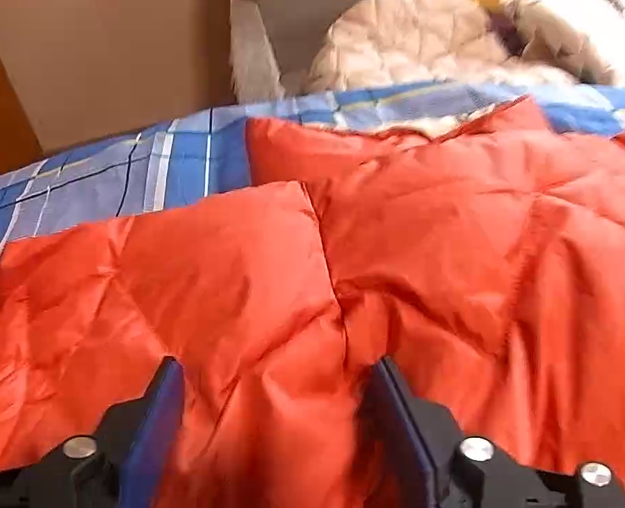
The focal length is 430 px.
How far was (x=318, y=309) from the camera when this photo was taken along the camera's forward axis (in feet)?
0.433

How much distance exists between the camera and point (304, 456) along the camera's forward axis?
9.8 centimetres

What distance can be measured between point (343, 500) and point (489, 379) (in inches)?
2.06

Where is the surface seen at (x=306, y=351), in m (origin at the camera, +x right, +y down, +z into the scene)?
(-0.002, 0.028, 0.121)

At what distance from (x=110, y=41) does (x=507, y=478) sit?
1.504 meters

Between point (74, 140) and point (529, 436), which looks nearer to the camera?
point (529, 436)

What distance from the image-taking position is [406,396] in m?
0.095

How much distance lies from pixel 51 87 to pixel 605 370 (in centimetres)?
164.9

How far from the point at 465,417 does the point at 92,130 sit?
5.355ft

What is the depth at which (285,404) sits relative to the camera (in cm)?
10.8

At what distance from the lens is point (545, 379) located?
0.356 feet

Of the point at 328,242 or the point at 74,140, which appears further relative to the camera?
the point at 74,140

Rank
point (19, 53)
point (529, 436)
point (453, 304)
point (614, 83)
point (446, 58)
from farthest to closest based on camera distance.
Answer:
point (19, 53), point (446, 58), point (614, 83), point (453, 304), point (529, 436)

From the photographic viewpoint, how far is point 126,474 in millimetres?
65

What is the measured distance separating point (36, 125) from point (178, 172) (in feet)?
4.627

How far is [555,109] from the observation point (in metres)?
0.398

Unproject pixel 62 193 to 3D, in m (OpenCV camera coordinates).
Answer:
(-0.242, -0.061, 0.364)

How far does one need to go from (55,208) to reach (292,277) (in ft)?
1.046

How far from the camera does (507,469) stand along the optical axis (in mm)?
67

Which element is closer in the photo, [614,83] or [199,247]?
[199,247]

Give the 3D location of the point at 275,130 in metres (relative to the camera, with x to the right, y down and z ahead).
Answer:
(-0.022, -0.077, 0.259)

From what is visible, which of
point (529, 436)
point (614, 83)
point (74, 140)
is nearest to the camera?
point (529, 436)

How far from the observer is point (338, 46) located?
702 millimetres
